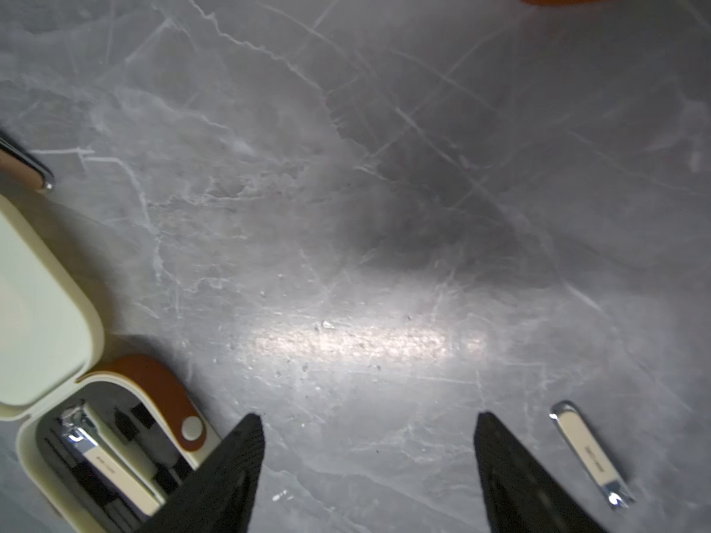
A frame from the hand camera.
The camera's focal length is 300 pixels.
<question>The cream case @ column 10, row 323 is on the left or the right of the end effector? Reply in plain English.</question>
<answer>Left, as far as I can tell.</answer>
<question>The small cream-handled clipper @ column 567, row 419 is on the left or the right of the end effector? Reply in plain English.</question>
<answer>Right, as far as I can tell.</answer>
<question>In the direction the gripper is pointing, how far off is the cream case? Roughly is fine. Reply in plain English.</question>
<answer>8 centimetres or so.</answer>
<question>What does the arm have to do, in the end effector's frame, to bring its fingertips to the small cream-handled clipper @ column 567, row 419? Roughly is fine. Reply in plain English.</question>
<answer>Move the gripper 11 centimetres to the right, 5 centimetres down and 4 centimetres forward.</answer>
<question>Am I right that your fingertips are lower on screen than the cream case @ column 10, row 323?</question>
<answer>Yes.</answer>
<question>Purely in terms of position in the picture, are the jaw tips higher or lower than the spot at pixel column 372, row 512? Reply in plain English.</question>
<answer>The jaw tips are higher in the picture.</answer>
